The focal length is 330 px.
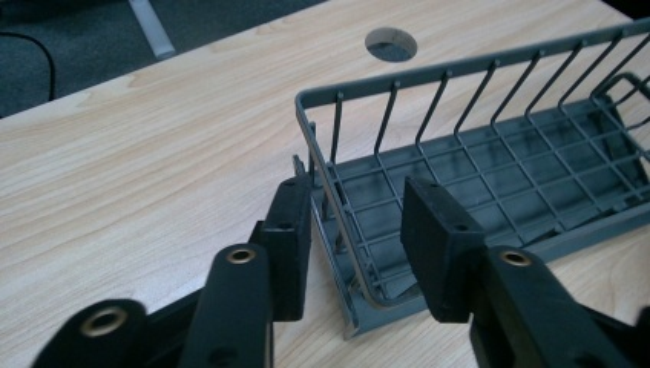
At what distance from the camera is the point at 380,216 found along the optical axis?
221 millimetres

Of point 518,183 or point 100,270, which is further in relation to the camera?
point 518,183

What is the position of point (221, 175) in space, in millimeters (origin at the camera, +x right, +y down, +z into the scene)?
(-73, -6, 236)

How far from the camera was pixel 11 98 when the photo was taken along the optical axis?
3.379 ft

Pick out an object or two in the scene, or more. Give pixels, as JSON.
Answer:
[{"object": "dark grey wire basket", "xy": [491, 161]}]

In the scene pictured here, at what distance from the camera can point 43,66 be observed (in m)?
1.099

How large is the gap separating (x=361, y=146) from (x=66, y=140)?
0.218 metres

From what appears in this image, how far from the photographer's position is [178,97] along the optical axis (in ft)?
0.878

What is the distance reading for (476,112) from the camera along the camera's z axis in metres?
0.277

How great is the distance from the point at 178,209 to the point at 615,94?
37.4 cm

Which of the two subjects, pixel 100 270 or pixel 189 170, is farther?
pixel 189 170

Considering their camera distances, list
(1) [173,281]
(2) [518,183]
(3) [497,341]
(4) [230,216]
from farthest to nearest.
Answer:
(2) [518,183] > (4) [230,216] > (1) [173,281] > (3) [497,341]

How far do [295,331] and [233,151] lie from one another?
13.3 cm

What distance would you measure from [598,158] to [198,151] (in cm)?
30.7

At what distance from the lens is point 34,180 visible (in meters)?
0.226

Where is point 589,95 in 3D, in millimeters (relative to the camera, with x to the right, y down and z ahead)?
(226, -76, 282)

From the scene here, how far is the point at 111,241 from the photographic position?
20.8 cm

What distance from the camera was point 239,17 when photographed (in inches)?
50.80
